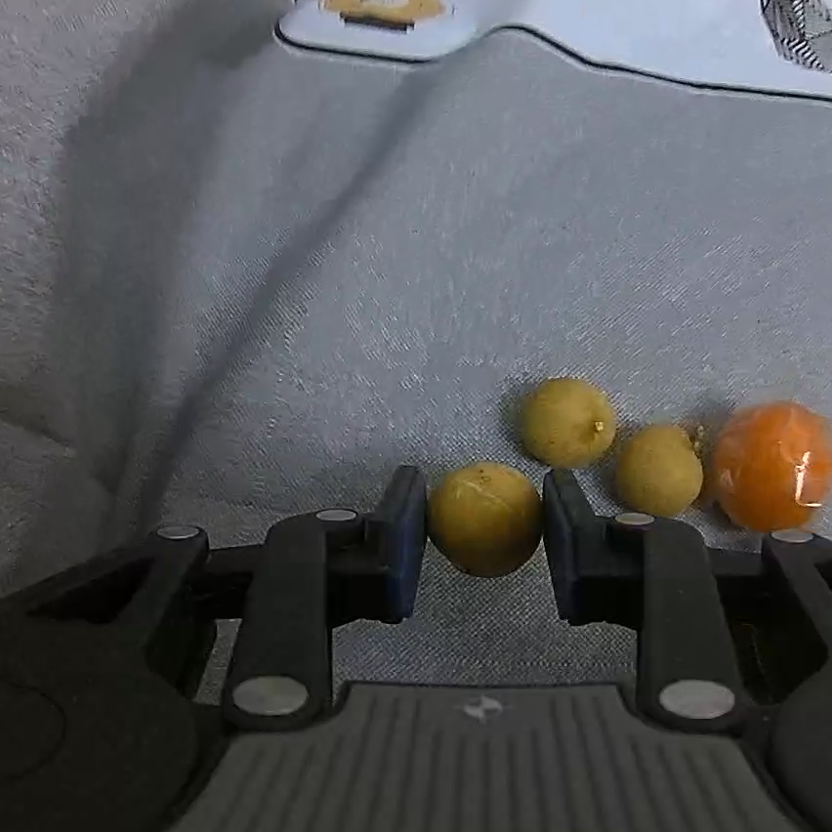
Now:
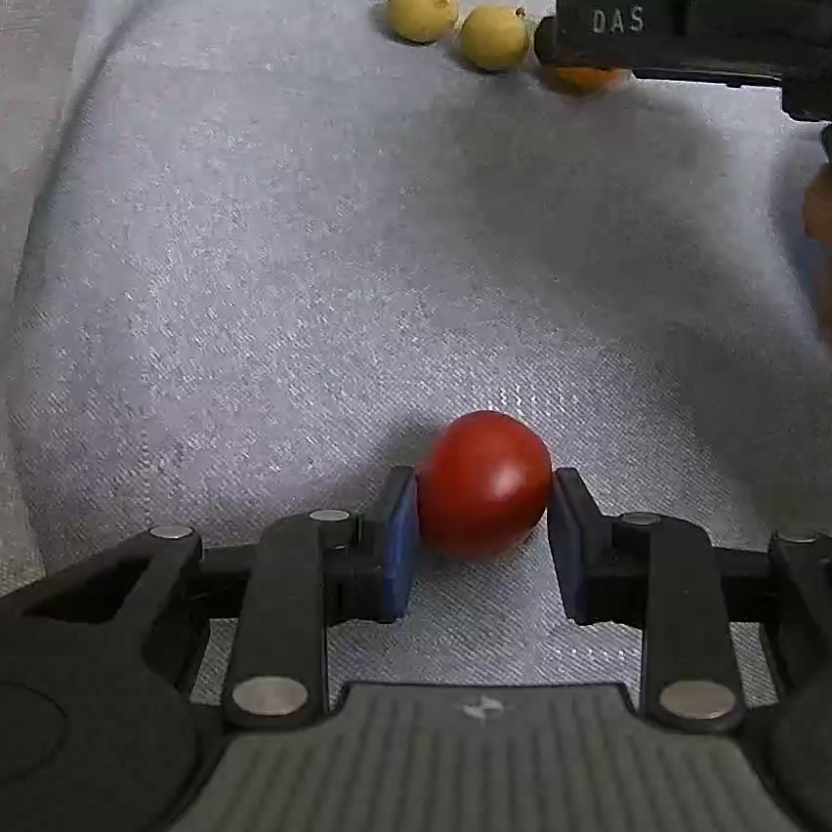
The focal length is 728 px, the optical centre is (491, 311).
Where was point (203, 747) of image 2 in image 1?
on the gripper
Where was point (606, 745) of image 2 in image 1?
on the gripper
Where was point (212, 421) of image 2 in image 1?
out of view
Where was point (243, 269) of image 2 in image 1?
hidden
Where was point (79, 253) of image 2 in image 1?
hidden
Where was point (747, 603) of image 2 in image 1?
on the gripper
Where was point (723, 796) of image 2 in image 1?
on the gripper
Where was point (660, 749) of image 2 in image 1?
on the gripper
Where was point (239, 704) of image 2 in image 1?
on the gripper
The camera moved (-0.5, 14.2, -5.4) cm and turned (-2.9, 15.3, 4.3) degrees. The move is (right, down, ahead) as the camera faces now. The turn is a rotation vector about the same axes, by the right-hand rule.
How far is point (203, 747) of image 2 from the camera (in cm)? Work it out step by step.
Match in image 1: it moves with the camera, so can't triangulate
Depth ≈ 5.3 cm
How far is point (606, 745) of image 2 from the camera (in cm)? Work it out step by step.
Match in image 1: it moves with the camera, so can't triangulate
Depth ≈ 5.5 cm
